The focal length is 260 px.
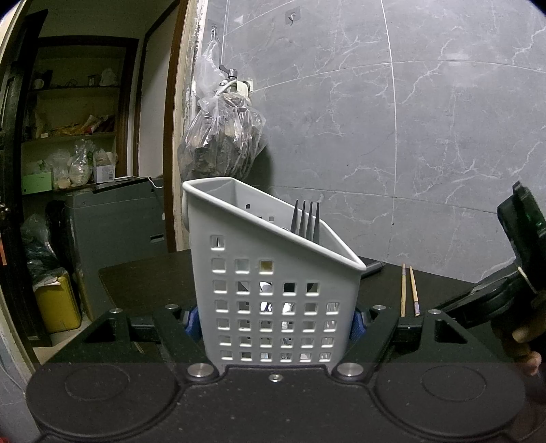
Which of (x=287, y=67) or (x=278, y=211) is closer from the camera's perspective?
(x=278, y=211)

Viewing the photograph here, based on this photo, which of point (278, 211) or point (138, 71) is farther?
point (138, 71)

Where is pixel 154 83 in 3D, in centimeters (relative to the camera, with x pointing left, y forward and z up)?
(79.8, 130.7, 99.2)

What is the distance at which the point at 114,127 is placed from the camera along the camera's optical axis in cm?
153.4

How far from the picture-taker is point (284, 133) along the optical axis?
655mm

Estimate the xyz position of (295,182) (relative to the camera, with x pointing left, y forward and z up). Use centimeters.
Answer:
(-4.8, 65.8, 14.0)

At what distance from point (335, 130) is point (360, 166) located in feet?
0.352

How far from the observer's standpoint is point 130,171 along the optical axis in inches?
64.67

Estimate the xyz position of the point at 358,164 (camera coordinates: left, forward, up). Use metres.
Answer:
(-0.180, 0.532, 0.160)

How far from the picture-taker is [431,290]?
381 mm

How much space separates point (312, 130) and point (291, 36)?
31.2cm

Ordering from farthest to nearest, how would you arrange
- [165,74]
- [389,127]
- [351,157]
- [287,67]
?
[165,74] > [287,67] > [351,157] > [389,127]

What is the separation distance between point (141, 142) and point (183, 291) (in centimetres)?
158.9

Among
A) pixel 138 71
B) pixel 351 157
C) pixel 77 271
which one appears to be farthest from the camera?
pixel 138 71

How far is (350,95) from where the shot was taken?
50.5 centimetres

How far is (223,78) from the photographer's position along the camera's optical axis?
2.180ft

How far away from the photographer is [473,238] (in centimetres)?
38.6

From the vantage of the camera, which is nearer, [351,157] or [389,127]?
[389,127]

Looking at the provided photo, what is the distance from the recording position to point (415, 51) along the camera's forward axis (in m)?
0.375

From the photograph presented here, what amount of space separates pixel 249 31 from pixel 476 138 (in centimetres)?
76.4

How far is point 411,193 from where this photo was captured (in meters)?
0.464

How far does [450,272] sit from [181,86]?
0.960 metres

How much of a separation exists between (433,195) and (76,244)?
4.135 feet
